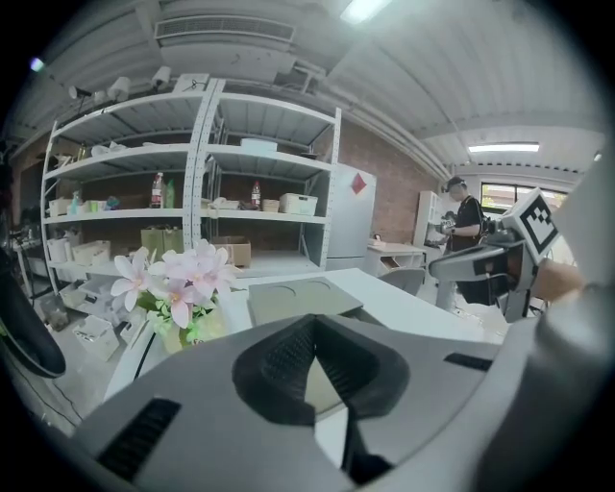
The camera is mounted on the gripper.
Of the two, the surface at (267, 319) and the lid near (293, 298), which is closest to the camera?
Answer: the surface at (267, 319)
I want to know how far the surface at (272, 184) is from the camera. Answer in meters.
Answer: 1.511 meters
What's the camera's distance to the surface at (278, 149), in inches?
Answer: 56.6 inches
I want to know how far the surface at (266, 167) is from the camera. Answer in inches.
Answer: 44.5 inches
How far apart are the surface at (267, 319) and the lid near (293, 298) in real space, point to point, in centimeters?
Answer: 9.5 centimeters
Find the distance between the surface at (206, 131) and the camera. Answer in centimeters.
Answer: 68.1 centimeters
